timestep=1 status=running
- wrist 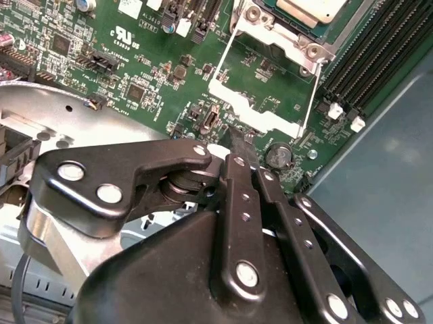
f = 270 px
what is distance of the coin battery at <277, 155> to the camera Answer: The camera is separated from the coin battery at <277, 155> by 0.216 m.
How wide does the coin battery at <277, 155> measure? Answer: For the coin battery at <277, 155>, the width is 0.022 m.
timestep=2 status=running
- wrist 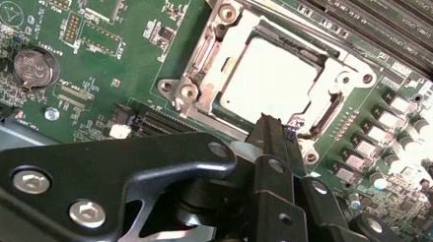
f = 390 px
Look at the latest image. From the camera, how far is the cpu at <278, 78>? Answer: The cpu at <278, 78> sits 0.204 m from the camera.
